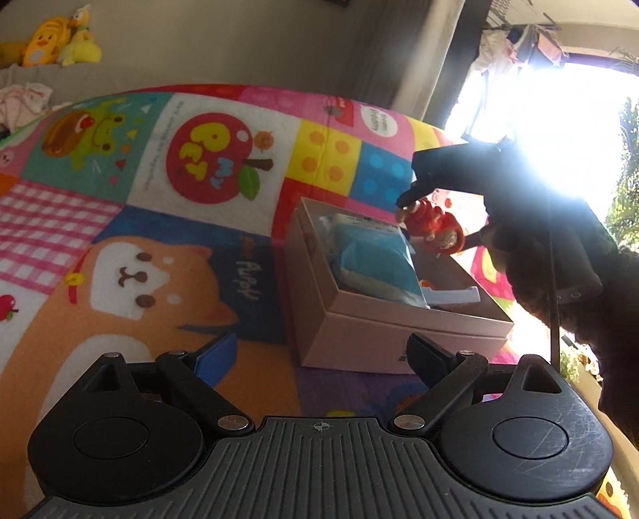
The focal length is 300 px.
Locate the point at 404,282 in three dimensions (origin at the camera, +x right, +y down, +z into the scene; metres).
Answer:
(0.060, 0.013, 0.207)

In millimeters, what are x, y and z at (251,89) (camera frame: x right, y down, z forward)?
(-110, -277, 407)

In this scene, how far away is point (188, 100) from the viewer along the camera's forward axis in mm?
354

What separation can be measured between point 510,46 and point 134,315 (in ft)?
7.75

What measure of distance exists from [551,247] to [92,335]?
0.31 meters

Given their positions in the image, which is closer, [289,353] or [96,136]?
[289,353]

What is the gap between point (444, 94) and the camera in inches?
36.60

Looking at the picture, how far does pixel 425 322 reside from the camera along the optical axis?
0.681ft

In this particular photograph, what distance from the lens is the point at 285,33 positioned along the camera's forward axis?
3.095 feet

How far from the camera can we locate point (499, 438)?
0.160 ft

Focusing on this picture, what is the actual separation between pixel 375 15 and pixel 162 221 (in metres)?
1.28

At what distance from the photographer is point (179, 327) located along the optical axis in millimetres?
198

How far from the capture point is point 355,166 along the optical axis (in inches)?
16.94

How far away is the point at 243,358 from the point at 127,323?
0.292 ft

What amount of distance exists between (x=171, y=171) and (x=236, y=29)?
99.9 centimetres

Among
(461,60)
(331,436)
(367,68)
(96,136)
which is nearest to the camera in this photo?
(331,436)

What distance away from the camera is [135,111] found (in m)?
0.32

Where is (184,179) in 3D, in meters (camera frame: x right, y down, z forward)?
(-0.177, -0.110, 0.351)

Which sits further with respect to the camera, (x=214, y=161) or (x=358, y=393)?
(x=214, y=161)

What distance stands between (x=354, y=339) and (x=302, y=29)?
1263mm

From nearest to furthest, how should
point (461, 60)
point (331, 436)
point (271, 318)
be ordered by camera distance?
point (331, 436) → point (271, 318) → point (461, 60)

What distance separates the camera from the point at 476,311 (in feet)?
0.93

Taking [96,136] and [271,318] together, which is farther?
[96,136]
